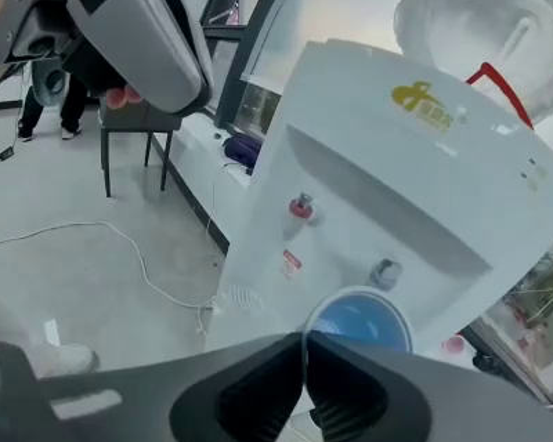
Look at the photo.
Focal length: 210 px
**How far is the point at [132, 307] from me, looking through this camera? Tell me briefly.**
About 66.9 cm from the camera.

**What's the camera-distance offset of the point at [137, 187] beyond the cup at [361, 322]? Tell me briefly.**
About 108.0 cm further away.

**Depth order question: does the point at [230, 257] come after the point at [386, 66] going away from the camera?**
Yes

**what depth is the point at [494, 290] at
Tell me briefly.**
Depth: 10.9 cm.

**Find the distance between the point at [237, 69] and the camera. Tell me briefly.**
I'd say 119.9 cm.

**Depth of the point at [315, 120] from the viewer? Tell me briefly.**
Roughly 19.3 cm from the viewpoint.

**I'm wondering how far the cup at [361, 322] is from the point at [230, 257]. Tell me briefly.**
Straight line: 27.1 cm.

